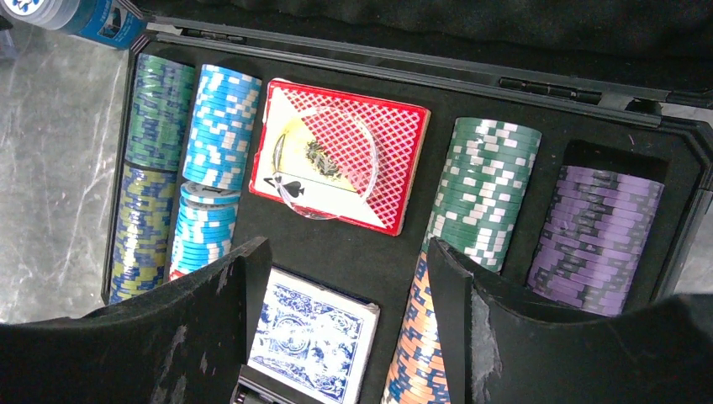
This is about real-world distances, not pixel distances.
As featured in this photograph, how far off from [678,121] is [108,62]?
41.1 centimetres

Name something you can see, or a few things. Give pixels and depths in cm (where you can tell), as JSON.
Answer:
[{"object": "clear disc", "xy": [324, 164]}, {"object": "blue deck", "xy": [312, 337], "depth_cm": 20.7}, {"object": "red deck", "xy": [399, 161], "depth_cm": 18.1}]

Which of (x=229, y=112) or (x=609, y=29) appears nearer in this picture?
(x=609, y=29)

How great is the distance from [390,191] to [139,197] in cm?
16.5

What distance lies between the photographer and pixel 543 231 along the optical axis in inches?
6.59

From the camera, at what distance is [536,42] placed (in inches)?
6.46

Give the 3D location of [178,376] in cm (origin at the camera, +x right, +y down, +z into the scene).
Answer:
(-3.9, 3.7, 7.5)

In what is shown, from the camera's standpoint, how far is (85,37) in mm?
283

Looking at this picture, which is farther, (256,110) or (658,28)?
(256,110)

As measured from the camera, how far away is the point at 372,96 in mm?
192

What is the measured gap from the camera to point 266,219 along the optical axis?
0.219 m

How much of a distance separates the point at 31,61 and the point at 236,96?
307mm

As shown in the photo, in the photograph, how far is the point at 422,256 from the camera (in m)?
0.180

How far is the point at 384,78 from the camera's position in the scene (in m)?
0.190

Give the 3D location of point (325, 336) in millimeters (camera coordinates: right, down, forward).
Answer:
(-21, 76, 203)

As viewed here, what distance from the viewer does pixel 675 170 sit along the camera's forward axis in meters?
0.152

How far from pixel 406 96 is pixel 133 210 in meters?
0.188
